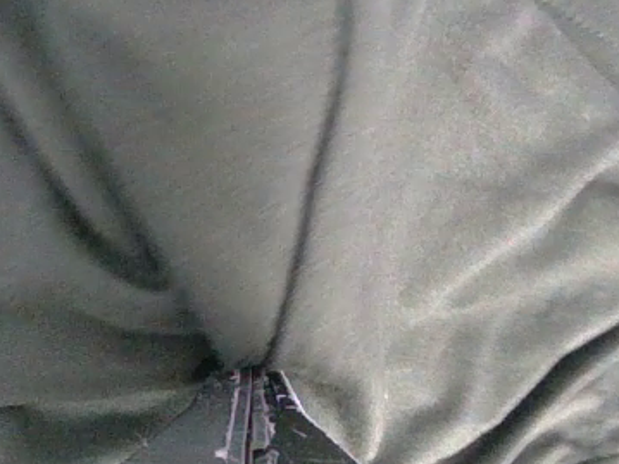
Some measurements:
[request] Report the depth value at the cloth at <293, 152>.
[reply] Looking through the camera, the cloth at <293, 152> is about 0.126m away.
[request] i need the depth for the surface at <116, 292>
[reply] The surface at <116, 292> lies at roughly 0.121m from the camera.
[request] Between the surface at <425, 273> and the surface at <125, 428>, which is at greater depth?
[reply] Checking the surface at <425, 273> against the surface at <125, 428>, the farther from the camera turns out to be the surface at <425, 273>.
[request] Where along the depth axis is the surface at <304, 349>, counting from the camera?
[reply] In this image, the depth of the surface at <304, 349> is roughly 0.138m.
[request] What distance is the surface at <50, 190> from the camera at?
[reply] From the lens, the surface at <50, 190> is about 0.116m away.
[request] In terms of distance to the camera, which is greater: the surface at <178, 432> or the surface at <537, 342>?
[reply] Given the surface at <178, 432> and the surface at <537, 342>, the farther one from the lens is the surface at <537, 342>.
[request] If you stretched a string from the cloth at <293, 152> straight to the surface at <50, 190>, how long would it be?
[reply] From the cloth at <293, 152> to the surface at <50, 190> it is 0.044m.
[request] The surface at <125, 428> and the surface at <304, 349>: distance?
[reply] Straight-line distance, the surface at <125, 428> to the surface at <304, 349>: 0.039m.
